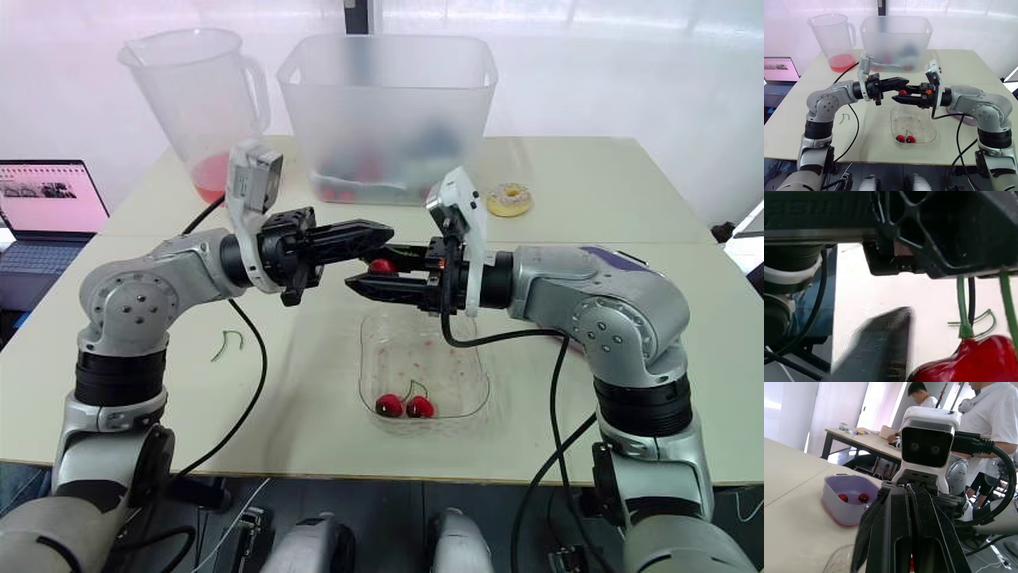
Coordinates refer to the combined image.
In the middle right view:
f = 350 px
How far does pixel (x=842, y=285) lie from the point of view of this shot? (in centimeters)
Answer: I'd say 52.0 centimeters.
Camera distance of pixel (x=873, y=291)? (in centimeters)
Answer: Approximately 48.3 centimeters.
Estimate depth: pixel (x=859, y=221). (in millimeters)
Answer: It's roughly 116 millimeters from the lens.
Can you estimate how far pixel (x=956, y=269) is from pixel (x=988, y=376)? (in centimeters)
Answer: The distance is about 2.7 centimeters.
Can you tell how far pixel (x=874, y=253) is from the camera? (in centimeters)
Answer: Maybe 11.9 centimeters.
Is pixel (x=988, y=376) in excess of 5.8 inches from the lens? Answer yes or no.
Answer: No
